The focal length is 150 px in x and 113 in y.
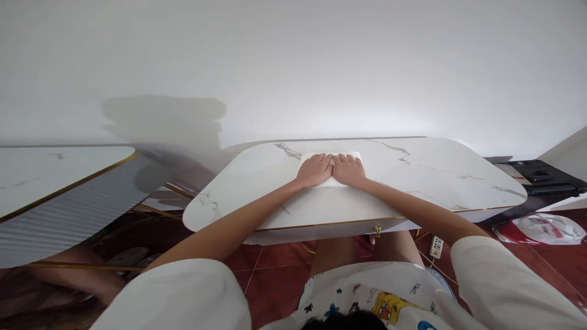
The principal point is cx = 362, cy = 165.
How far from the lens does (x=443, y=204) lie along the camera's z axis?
348 millimetres

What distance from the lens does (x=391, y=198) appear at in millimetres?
303

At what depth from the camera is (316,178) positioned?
1.157ft

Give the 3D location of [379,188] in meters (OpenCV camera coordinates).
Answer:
(0.037, 0.067, 0.322)

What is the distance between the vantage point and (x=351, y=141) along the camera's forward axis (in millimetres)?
581

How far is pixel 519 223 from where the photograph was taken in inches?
40.97

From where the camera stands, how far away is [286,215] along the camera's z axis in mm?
306

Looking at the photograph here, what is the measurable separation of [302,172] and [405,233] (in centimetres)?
46.6

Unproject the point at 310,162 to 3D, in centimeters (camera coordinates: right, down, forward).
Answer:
(-14.6, -1.1, 40.4)

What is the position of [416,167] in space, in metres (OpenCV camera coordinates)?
(0.171, 0.011, 0.465)

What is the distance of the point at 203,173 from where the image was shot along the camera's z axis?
0.794 m

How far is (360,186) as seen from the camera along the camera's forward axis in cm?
32.9

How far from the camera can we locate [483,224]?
4.185 ft

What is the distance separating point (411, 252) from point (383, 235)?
0.355 feet
